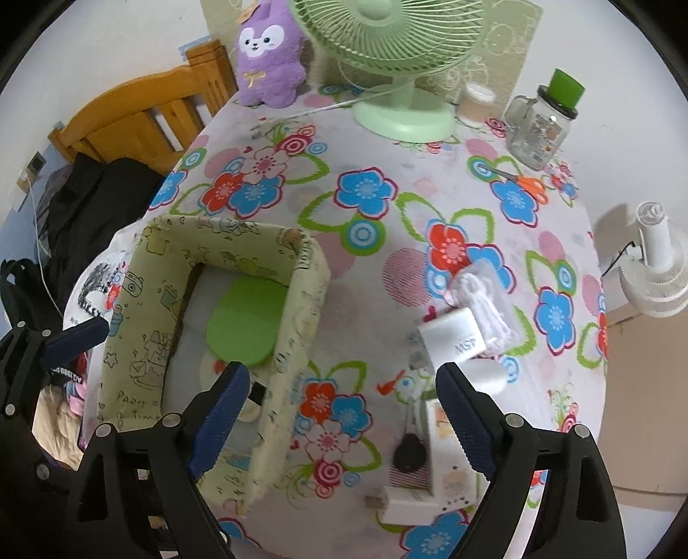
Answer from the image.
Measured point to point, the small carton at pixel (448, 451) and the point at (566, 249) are 31.9 centimetres apart.
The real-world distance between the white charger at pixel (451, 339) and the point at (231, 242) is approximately 20.5 centimetres.
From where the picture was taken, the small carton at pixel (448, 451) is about 19.2 centimetres away.
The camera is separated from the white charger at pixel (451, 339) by 22.0 centimetres.
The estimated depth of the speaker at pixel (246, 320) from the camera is 23.0 centimetres.
